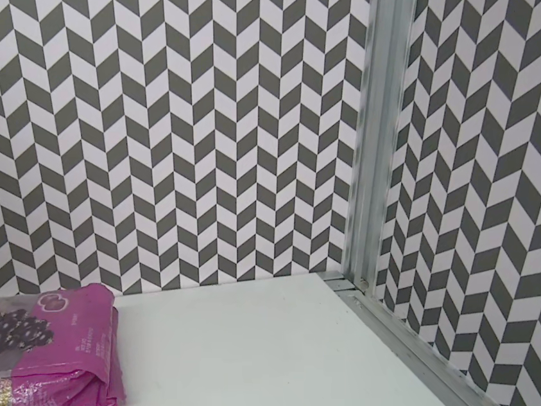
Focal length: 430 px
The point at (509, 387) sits 39.1 centimeters from the camera.
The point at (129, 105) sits 46.0 centimeters from the camera.
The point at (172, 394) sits 32.0 centimeters from the camera.
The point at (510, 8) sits 40.1 centimeters from the camera.
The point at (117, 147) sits 46.4 centimeters from the camera.
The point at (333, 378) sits 36.8 centimeters from the camera.
